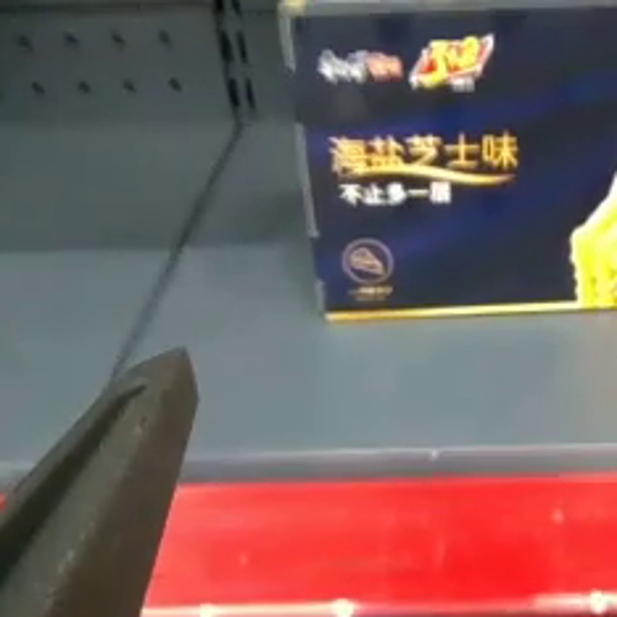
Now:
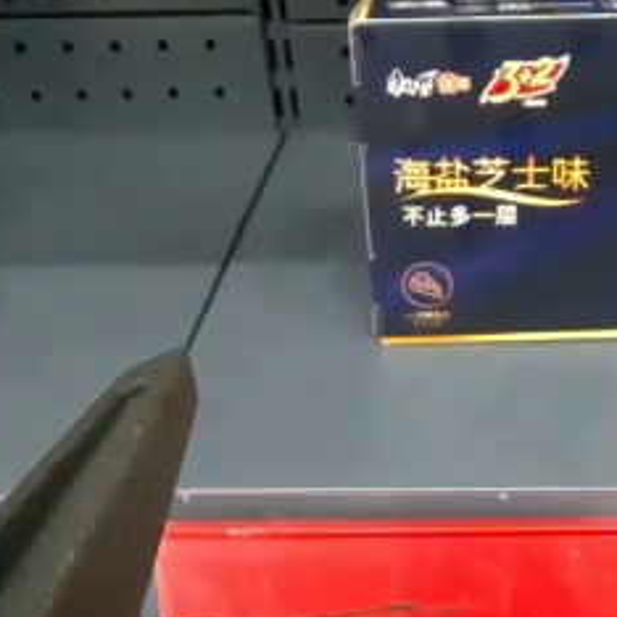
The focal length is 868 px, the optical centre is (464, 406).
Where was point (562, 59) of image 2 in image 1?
[487, 38]
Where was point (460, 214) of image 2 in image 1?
[396, 192]
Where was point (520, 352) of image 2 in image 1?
[460, 324]
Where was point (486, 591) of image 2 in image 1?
[422, 548]
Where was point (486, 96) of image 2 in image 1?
[416, 76]
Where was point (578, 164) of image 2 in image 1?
[507, 141]
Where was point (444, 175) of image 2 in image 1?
[378, 153]
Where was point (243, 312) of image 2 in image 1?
[194, 292]
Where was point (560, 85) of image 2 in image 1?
[486, 65]
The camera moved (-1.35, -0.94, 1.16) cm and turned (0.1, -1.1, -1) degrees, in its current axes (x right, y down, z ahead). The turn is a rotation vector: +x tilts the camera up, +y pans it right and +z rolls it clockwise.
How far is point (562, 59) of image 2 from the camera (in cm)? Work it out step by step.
Same point in image 1: (487, 38)
Lens distortion: small
Corrected for the turn = (487, 38) rotated by (-0.1, 1.1, 1) degrees = (510, 40)
Parallax in x = 510 - 562 = -52 px
Pixels from centre = 510 - 464 = 46 px
Depth = (focal length * move right - pixels from centre * move ahead) / parallax = (868 * (-1.35) - 46 * 1.16) / (-52) = (-1171.8 - 53.36) / (-52) = -1225.16 / (-52) = 23.6 cm
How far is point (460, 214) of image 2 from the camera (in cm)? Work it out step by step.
Same point in image 1: (396, 192)
Lens distortion: small
Corrected for the turn = (396, 192) rotated by (-0.1, 1.1, 1) degrees = (416, 193)
Parallax in x = 416 - 460 = -44 px
Pixels from centre = 416 - 464 = -48 px
Depth = (focal length * move right - pixels from centre * move ahead) / parallax = (868 * (-1.35) - (-48) * 1.16) / (-44) = (-1171.8 - (-55.68)) / (-44) = -1116.12 / (-44) = 25.4 cm
